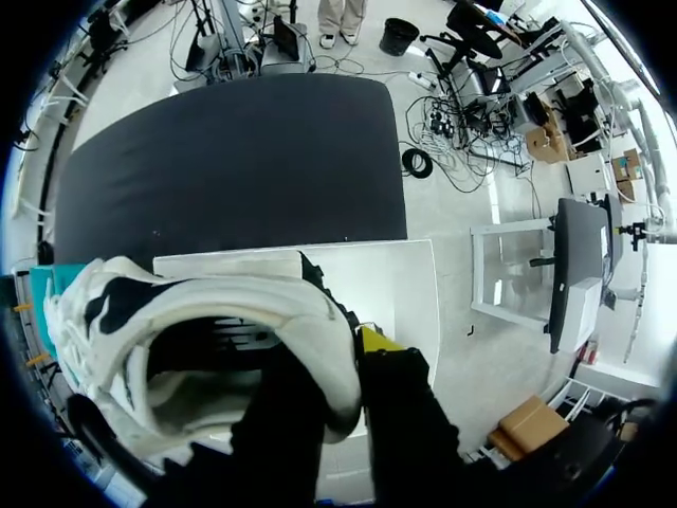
**Question:** How far from the point at <257, 71> is the shoebox at <398, 280>? Measure in mm. A rough figure will do.
**Answer:** Approx. 1301 mm

**Question:** distance from the point at <462, 293> to the point at <412, 316>? Measure in mm. A rough figure will do.
**Answer:** Approx. 1213 mm

**Question:** The shoebox at <398, 280> is how far from the camera? Measure in mm. A rough figure will do.
**Answer:** Approx. 386 mm

**Question:** Of the point at <257, 71> and the point at <515, 268>, which sits deeper in the scene?
**Answer:** The point at <515, 268>

**Question:** Estimate how far from the lens the point at <480, 365> is. Measure in mm. A rough figure will do.
**Answer:** Approx. 1370 mm

**Question:** Guess how far the point at <412, 316> is from the lens. Measure in mm. A rough figure will do.
**Answer:** Approx. 342 mm

